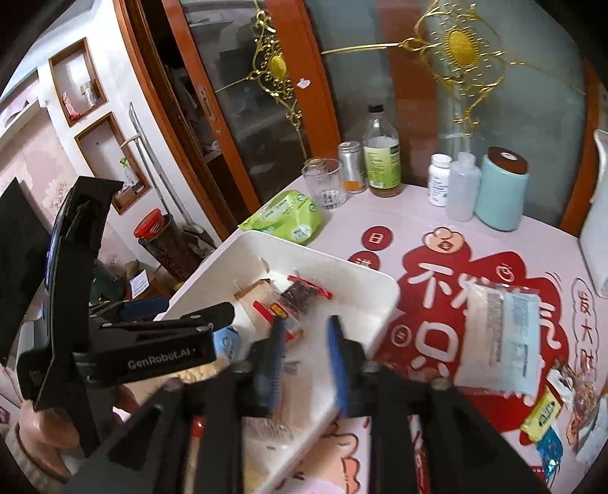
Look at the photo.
[request] Assess if pixel (204, 322) is at a larger distance from the camera than pixel (367, 170). Reply YES or NO.
[reply] NO
[request] Could you work out the distance between pixel (324, 376) and pixel (167, 164), in m? Number only.
[reply] 1.340
[request] Please determine how far apart pixel (121, 158) and pixel (204, 322) are. (in m) Number only.
[reply] 1.555
[request] what depth is pixel (167, 164) at
(in m) Number only.
[reply] 1.072
[request] what depth is pixel (121, 158) at
(in m) Number only.
[reply] 1.008
[request] Need the farther of pixel (324, 376) and pixel (358, 149) from the camera.
[reply] pixel (358, 149)
[request] Estimate how far from the lens pixel (185, 235) is. (in m) Number only.
[reply] 1.308
